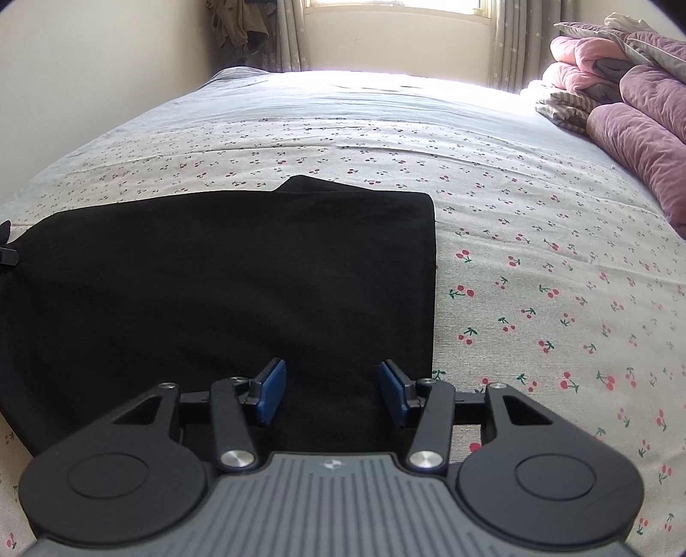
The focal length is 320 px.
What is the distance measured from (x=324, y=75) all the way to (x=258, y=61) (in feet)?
3.87

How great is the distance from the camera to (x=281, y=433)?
0.472 feet

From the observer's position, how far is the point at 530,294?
208 millimetres

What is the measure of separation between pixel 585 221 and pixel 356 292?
31.5 cm

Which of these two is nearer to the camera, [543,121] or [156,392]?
[156,392]

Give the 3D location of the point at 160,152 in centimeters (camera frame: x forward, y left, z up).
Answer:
(47.4, 30.9, 25.5)

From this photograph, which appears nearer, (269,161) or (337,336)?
(337,336)

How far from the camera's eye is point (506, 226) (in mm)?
272

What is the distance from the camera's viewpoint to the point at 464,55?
1.65 meters

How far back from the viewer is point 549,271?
0.23 meters

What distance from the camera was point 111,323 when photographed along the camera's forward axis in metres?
0.19

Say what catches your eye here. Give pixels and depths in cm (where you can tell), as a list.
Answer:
- curtained window [398, 4]
- pants [223, 291]: 20.9 cm
- bed sheet [535, 266]: 22.9 cm

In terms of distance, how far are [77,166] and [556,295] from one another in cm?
86.3

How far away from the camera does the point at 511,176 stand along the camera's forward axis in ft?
1.18

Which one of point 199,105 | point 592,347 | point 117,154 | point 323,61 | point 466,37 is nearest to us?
point 592,347

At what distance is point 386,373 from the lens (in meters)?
0.12

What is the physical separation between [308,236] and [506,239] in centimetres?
17.6

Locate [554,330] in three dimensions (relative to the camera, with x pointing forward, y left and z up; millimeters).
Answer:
(183, -154, -26)
